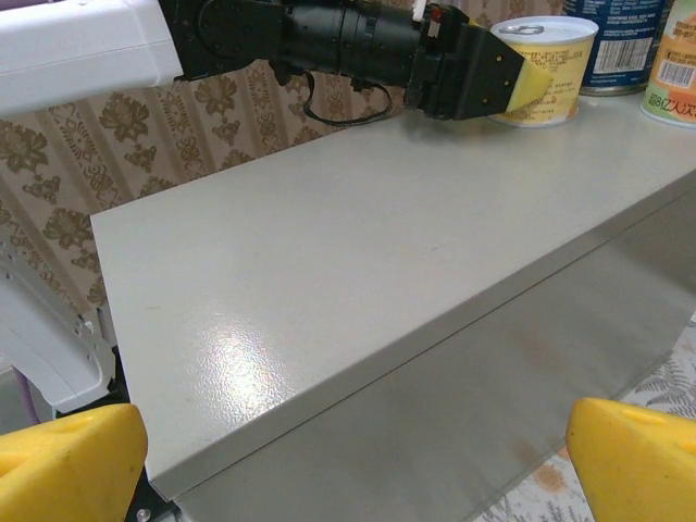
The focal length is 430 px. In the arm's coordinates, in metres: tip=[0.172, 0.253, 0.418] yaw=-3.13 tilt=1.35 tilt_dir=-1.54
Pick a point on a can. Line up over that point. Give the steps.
Can: at (557, 42)
Spot straight below the gripper: below the image
Offset right in the image ≈ 0.147 m
Offset up in the image ≈ 0.268 m
Image right, in the arm's axes = (cos(yaw), sin(yaw)) = (cos(-3.13), sin(-3.13)) = (-1.000, -0.012)
Image up, in the arm's axes = (-sin(yaw), cos(yaw)) = (0.012, -1.000)
Move = offset right * image right + offset up * image up = 0.147 * (-1.000, -0.012) + 0.268 * (0.012, -1.000) = (-0.144, -0.270) m
Goal = tip + move = (0.172, 0.253) + (-0.144, -0.270) = (0.028, -0.017) m
Length of the move = sqrt((-0.144)^2 + (-0.270)^2) = 0.306 m
Already lined up (within 0.02 m)? 0.306 >= 0.02, so no
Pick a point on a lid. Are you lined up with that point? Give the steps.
Lid: at (530, 29)
Spot straight below the gripper: below the image
Offset right in the image ≈ 0.142 m
Offset up in the image ≈ 0.305 m
Image right, in the arm's axes = (cos(yaw), sin(yaw)) = (cos(-3.13), sin(-3.13)) = (-1.000, -0.012)
Image up, in the arm's axes = (-sin(yaw), cos(yaw)) = (0.012, -1.000)
Move = offset right * image right + offset up * image up = 0.142 * (-1.000, -0.012) + 0.305 * (0.012, -1.000) = (-0.138, -0.307) m
Goal = tip + move = (0.172, 0.253) + (-0.138, -0.307) = (0.034, -0.054) m
Length of the move = sqrt((-0.138)^2 + (-0.307)^2) = 0.337 m
Lined up (within 0.02 m)? 0.337 >= 0.02, so no
